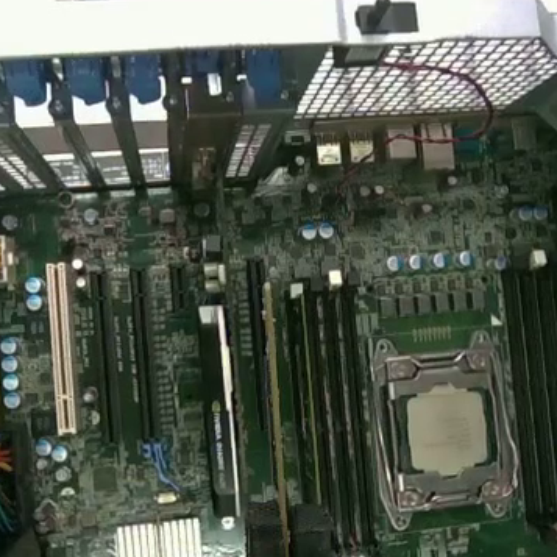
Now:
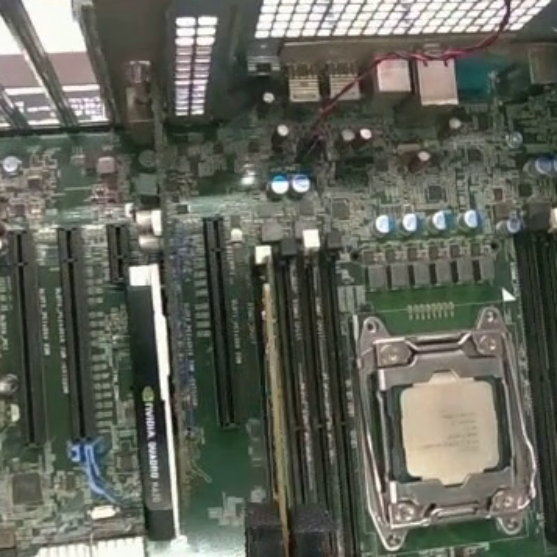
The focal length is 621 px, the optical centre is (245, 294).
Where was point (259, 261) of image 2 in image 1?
[294, 296]
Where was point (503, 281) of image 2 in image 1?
[491, 309]
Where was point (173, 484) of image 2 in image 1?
[236, 474]
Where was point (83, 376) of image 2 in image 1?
[151, 388]
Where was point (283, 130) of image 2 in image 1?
[311, 187]
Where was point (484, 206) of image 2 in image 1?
[476, 247]
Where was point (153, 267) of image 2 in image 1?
[218, 308]
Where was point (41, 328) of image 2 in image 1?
[116, 349]
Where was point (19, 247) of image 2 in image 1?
[99, 284]
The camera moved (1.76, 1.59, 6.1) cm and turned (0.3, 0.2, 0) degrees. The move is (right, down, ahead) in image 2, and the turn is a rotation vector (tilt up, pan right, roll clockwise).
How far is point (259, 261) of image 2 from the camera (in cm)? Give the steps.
Same point in image 1: (294, 296)
Lens distortion: small
Without the rotation = (294, 296) rotated by (-0.3, -0.2, 0) degrees = (292, 299)
Shift in y = 299 - 261 = 38 px
Pixels from centre = 299 - 294 = 5 px
Depth = (focal length * move down - pixels from centre * move ahead) / shift = (621 * 1.59 - 5 * 6.1) / 38 = (987.39 - 30.5) / 38 = 956.89 / 38 = 25.2 cm
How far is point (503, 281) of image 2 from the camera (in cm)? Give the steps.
Same point in image 1: (491, 309)
Lens distortion: small
Without the rotation = (491, 309) rotated by (-0.3, -0.2, 0) degrees = (489, 312)
Shift in y = 312 - 281 = 31 px
Pixels from centre = 312 - 294 = 18 px
Depth = (focal length * move down - pixels from centre * move ahead) / shift = (621 * 1.59 - 18 * 6.1) / 31 = (987.39 - 109.8) / 31 = 877.59 / 31 = 28.3 cm
